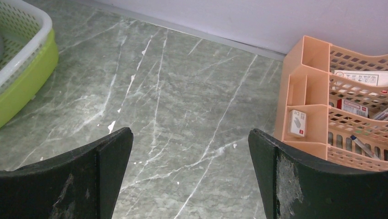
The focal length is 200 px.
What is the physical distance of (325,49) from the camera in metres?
0.453

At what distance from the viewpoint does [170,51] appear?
1.610 feet

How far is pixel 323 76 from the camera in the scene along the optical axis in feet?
1.398

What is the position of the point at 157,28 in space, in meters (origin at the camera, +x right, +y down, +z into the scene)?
(-0.103, -0.208, 0.511)

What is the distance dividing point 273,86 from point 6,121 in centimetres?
57.1

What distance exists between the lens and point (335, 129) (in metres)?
0.461

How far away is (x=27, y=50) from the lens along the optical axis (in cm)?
32.9

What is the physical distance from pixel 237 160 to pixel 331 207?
365 mm

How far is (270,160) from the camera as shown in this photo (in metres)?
0.109

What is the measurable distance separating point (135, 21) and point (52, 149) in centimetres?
35.5

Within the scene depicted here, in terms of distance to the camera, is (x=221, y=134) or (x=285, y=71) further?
(x=285, y=71)

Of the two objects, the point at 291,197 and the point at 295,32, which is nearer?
the point at 291,197

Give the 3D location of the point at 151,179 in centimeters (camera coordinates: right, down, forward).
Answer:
(-8.9, 13.8, 38.4)

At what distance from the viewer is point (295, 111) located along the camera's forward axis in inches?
16.80

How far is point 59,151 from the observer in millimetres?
381

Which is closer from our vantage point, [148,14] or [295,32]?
[295,32]

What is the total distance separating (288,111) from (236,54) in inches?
7.59
